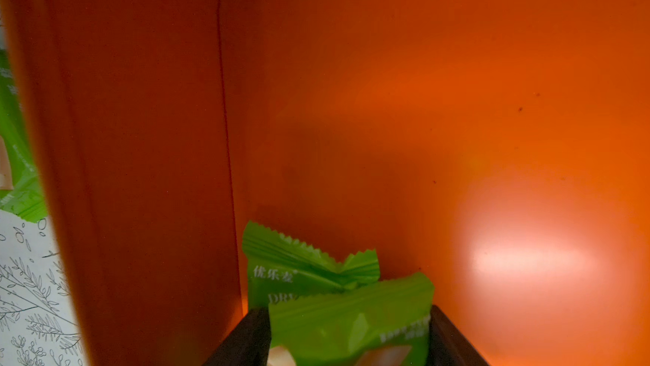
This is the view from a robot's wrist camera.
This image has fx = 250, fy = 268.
What's the distance between the gripper's fingertips and the green cookie packet seen at (349, 341), in centimetres? Round it. Answer: Roughly 2cm.
